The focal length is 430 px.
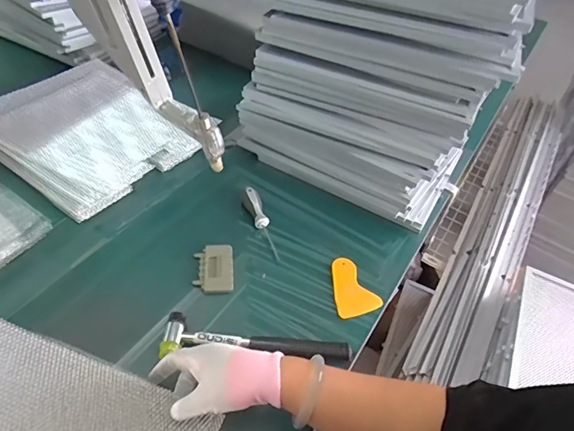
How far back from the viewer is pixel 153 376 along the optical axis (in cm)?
49.7

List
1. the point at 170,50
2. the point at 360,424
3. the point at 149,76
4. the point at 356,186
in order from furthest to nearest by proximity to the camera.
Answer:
the point at 170,50
the point at 356,186
the point at 360,424
the point at 149,76

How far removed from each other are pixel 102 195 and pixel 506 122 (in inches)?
46.25

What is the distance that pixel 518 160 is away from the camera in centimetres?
131.8

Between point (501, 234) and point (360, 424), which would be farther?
point (501, 234)

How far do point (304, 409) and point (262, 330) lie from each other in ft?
2.300

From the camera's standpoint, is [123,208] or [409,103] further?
[123,208]

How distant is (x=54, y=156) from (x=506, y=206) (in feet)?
3.190

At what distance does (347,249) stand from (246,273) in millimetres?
315

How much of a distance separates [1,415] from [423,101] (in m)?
0.635

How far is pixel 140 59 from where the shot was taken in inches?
12.47

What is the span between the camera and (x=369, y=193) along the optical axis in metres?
0.714

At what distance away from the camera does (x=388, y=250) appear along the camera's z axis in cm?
77.4

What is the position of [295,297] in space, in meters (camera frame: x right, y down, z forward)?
(0.021, 0.195, 1.014)

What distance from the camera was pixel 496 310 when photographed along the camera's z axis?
0.882 meters

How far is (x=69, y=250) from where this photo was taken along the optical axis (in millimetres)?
714

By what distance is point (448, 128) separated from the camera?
0.590m

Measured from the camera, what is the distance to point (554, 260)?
1.524 m

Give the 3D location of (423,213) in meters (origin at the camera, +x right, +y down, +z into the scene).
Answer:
(0.237, -0.004, 0.747)

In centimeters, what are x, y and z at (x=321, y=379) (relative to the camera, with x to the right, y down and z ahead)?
(3.7, 17.5, 45.7)

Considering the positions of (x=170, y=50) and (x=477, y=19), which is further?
(x=170, y=50)

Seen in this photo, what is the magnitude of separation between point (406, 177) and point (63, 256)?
569mm

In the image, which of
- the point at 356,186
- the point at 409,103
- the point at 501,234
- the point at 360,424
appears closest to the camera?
the point at 360,424
